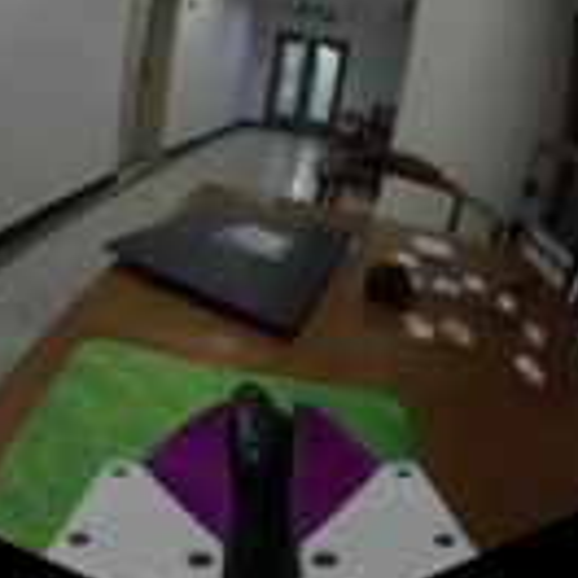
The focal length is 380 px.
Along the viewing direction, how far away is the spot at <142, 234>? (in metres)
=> 0.43
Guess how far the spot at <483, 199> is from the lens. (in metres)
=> 1.42
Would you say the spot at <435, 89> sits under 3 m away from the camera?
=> yes
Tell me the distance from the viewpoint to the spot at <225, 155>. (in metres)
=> 4.20
